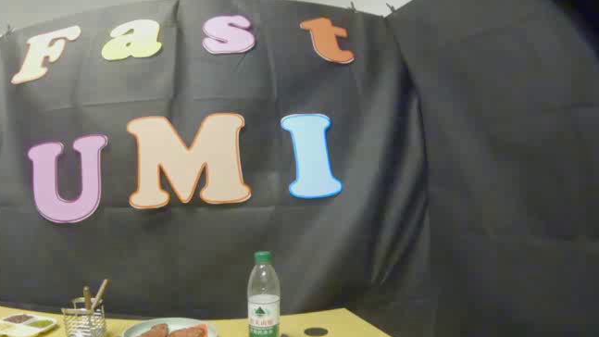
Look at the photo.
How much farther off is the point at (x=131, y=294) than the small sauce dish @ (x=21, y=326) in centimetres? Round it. 37 cm
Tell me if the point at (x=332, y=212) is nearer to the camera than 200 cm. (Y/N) Y
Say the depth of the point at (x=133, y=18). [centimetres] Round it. 106 cm
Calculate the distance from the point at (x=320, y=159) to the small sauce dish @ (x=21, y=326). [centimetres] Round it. 108 cm
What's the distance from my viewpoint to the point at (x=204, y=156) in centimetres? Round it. 95 cm
